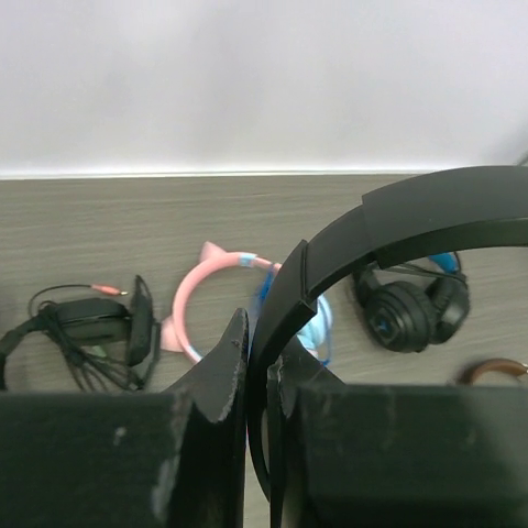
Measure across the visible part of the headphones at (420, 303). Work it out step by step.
Physical size ≈ 14.8 cm
Opposite edges: (363, 311), (469, 297)
Size in the image = √((469 - 363)² + (311 - 297)²) = 107 px
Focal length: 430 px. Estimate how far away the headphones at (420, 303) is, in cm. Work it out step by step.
Depth = focal length × physical size / size in the image = 430 × 14.8 / 107 = 59.5 cm
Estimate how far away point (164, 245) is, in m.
0.617
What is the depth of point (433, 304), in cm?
58.5
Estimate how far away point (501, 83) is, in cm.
65.6
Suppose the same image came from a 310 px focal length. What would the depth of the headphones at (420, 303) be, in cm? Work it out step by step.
Depth = focal length × physical size / size in the image = 310 × 14.8 / 107 = 42.9 cm
